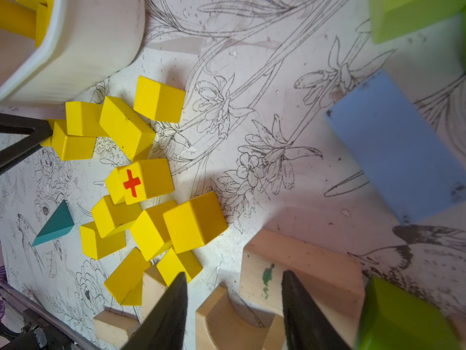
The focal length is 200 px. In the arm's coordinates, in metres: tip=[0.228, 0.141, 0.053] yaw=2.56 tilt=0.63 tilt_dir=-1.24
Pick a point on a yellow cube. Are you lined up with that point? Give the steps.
Yellow cube: pixel (72, 147)
Going straight down, the gripper lands at: (251, 264)
Gap right in the picture: about -0.217 m
Gap up in the picture: about 0.062 m
Picture right, in the arm's axes = (cos(yaw), sin(yaw)) = (cos(2.56), sin(2.56)) = (-0.836, 0.549)
Picture up, in the arm's axes = (-sin(yaw), cos(yaw)) = (-0.549, -0.836)
Move = gap right * picture right + gap up * picture up = -0.217 * (-0.836, 0.549) + 0.062 * (-0.549, -0.836) = (0.147, -0.171) m
Target = tip + move = (0.228, 0.141) + (0.147, -0.171) = (0.375, -0.030) m
Distance to move = sqrt(0.147^2 + (-0.171)^2) = 0.225 m
Lined up (within 0.02 m)? 0.225 >= 0.02, so no
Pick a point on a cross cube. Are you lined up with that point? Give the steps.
Cross cube: pixel (141, 182)
Going straight down, the gripper lands at: (251, 264)
Gap right in the picture: about -0.093 m
Gap up in the picture: about 0.037 m
Picture right, in the arm's axes = (cos(yaw), sin(yaw)) = (cos(2.56), sin(2.56)) = (-0.836, 0.549)
Picture up, in the arm's axes = (-sin(yaw), cos(yaw)) = (-0.549, -0.836)
Move = gap right * picture right + gap up * picture up = -0.093 * (-0.836, 0.549) + 0.037 * (-0.549, -0.836) = (0.057, -0.082) m
Target = tip + move = (0.228, 0.141) + (0.057, -0.082) = (0.285, 0.059) m
Distance to move = sqrt(0.057^2 + (-0.082)^2) = 0.100 m
Lined up (within 0.02 m)? 0.100 >= 0.02, so no
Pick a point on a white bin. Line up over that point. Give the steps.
White bin: pixel (86, 54)
Going straight down, the gripper lands at: (251, 264)
Gap right in the picture: about -0.131 m
Gap up in the picture: about 0.127 m
Picture right, in the arm's axes = (cos(yaw), sin(yaw)) = (cos(2.56), sin(2.56)) = (-0.836, 0.549)
Picture up, in the arm's axes = (-sin(yaw), cos(yaw)) = (-0.549, -0.836)
Move = gap right * picture right + gap up * picture up = -0.131 * (-0.836, 0.549) + 0.127 * (-0.549, -0.836) = (0.040, -0.178) m
Target = tip + move = (0.228, 0.141) + (0.040, -0.178) = (0.268, -0.037) m
Distance to move = sqrt(0.040^2 + (-0.178)^2) = 0.182 m
Lined up to begin with (within 0.02 m)? 0.182 >= 0.02, so no
